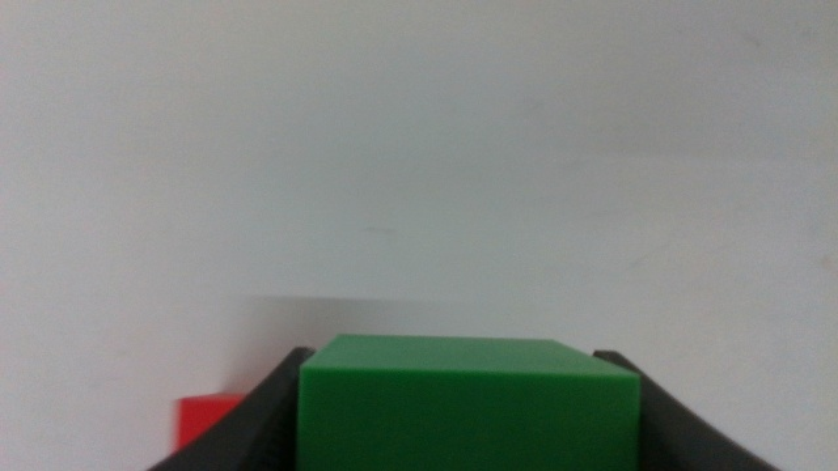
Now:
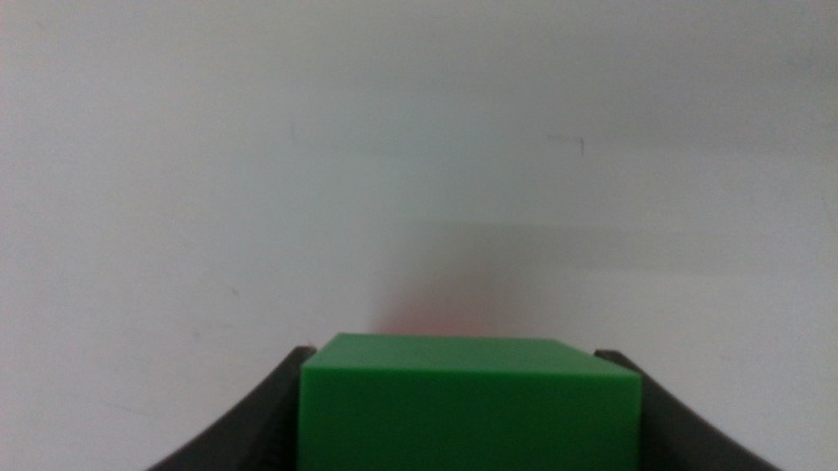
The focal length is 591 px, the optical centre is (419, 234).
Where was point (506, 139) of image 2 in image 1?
[349, 229]
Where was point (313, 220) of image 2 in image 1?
[196, 294]
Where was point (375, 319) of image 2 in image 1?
[240, 371]
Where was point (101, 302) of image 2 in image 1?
[37, 358]
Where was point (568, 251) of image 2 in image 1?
[397, 316]
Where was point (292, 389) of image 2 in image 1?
on the gripper
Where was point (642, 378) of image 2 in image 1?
on the gripper
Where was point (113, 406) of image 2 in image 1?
[43, 436]
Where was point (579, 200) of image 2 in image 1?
[407, 275]
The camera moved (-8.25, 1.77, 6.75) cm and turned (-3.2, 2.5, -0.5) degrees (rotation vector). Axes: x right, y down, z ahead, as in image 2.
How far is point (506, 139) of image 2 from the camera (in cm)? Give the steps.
In image 1: (349, 229)
Lens distortion: small
Corrected for the turn = (349, 229) rotated by (3.2, -2.5, 0.5) degrees = (323, 195)
Shift in x = 323 - 506 = -183 px
Pixels from centre = 323 - 419 = -96 px
Depth = (focal length · move right - pixels from centre · move ahead) / shift = (591 · (-8.25) - (-96) · 6.75) / (-183) = (-4875.75 - (-648)) / (-183) = -4227.75 / (-183) = 23.1 cm
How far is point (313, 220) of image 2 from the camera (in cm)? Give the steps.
In image 1: (196, 294)
Lens distortion: small
Corrected for the turn = (196, 294) rotated by (3.2, -2.5, 0.5) degrees = (167, 259)
Shift in x = 167 - 313 = -146 px
Pixels from centre = 167 - 419 = -252 px
Depth = (focal length · move right - pixels from centre · move ahead) / shift = (591 · (-8.25) - (-252) · 6.75) / (-146) = (-4875.75 - (-1701)) / (-146) = -3174.75 / (-146) = 21.7 cm
